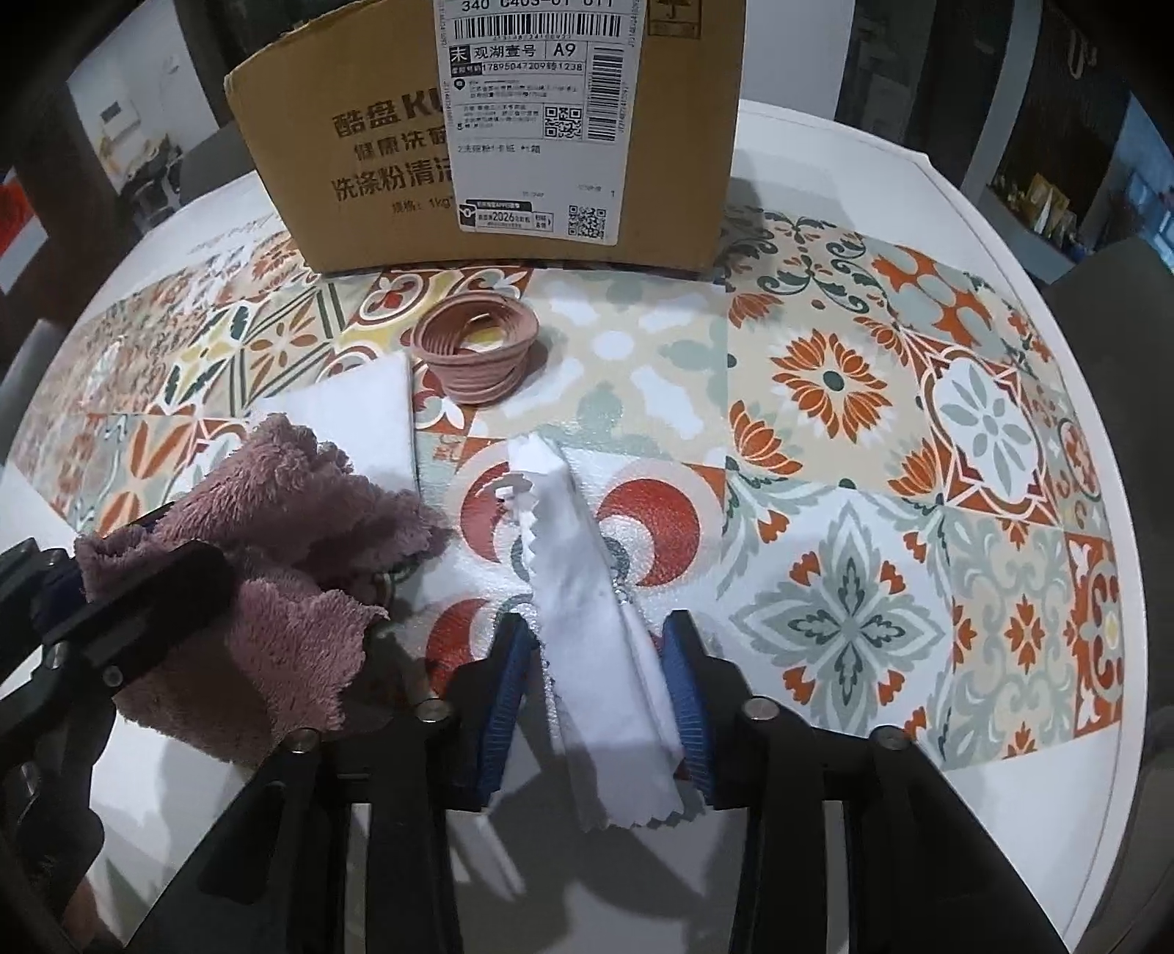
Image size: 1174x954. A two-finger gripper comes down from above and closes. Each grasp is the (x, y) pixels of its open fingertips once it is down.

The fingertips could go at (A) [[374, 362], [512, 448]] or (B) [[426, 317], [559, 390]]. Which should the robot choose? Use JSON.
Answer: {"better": "B", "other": "slips"}

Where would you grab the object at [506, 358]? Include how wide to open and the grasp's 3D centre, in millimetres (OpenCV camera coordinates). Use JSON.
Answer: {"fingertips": [[412, 400], [554, 321]], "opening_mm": 64, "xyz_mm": [-42, -57, 164]}

